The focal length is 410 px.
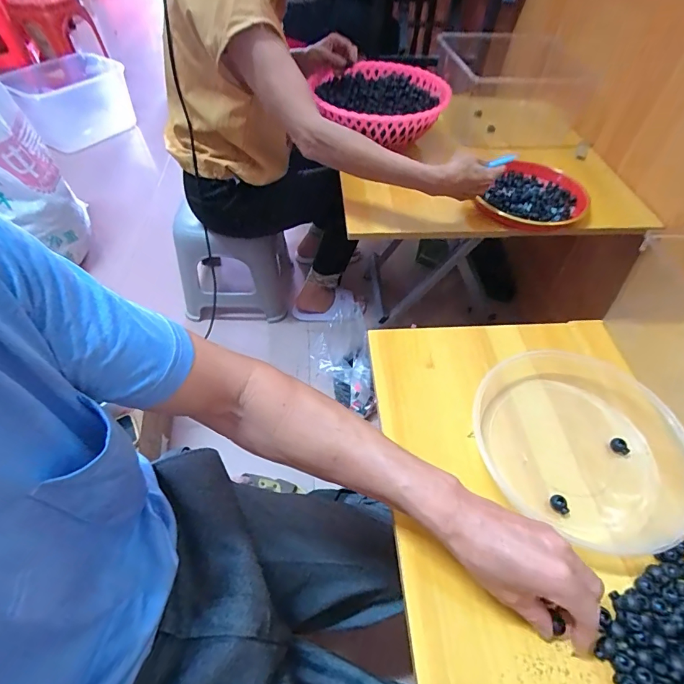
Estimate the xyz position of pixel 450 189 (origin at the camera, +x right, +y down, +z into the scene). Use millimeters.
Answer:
(177, -248, 657)

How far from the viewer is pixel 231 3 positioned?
629 mm

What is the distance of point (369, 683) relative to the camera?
46.3cm

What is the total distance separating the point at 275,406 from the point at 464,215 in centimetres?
59.8

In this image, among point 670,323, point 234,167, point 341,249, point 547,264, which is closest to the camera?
point 670,323

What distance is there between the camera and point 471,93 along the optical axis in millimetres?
1147

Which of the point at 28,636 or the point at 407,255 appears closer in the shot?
the point at 28,636

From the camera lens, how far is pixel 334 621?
1.741 ft

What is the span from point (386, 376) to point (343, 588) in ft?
0.909

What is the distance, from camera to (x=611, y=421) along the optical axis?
495 millimetres

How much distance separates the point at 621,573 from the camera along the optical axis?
391 millimetres

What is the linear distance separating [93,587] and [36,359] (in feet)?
0.637

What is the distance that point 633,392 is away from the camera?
0.498 m

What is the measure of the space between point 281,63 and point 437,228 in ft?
1.212

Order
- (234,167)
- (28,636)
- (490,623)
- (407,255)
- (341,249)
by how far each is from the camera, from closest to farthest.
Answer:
1. (28,636)
2. (490,623)
3. (234,167)
4. (341,249)
5. (407,255)

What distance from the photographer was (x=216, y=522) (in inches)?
17.95

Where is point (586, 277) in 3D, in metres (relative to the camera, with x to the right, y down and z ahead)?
(0.627, -0.166, 1.038)

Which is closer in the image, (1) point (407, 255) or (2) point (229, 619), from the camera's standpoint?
(2) point (229, 619)

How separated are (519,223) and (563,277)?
43.3 cm

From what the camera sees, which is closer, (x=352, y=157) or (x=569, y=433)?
(x=569, y=433)

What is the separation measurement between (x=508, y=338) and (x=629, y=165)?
77.9 cm

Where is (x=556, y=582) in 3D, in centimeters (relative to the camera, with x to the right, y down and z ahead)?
(16.3, 18.2, 30.7)

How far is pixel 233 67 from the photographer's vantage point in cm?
72.4
